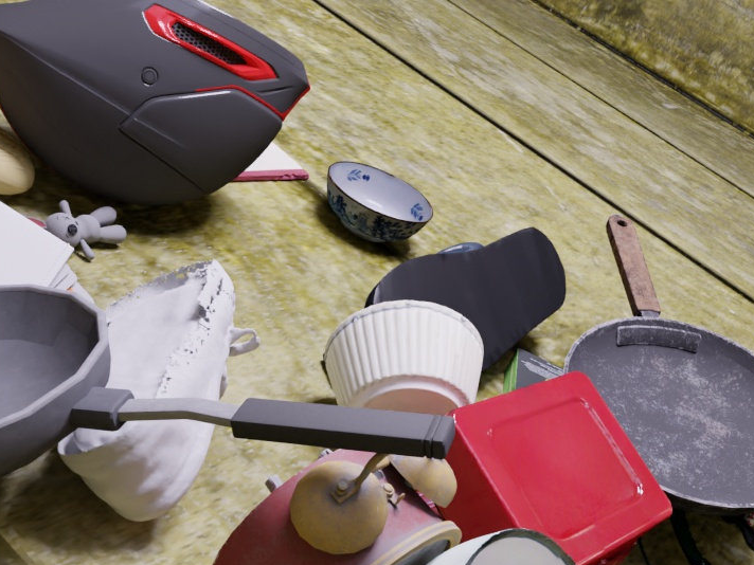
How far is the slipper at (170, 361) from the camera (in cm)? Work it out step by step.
Edge pixels: (215, 261), (101, 500)
Physical size across the view ≈ 16.7 cm
Size in pixels = √((215 − 101)² + (500 − 261)²) = 265 px
Focal length ≈ 970 px
Distance from the camera = focal length × physical size / size in pixels = 970 × 16.7 / 265 = 61.1 cm
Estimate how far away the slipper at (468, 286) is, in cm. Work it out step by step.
Edge pixels: (366, 306), (564, 272)
Physical size across the view ≈ 17.8 cm
Size in pixels = √((564 − 366)² + (306 − 272)²) = 201 px
Distance from the camera = focal length × physical size / size in pixels = 970 × 17.8 / 201 = 85.9 cm
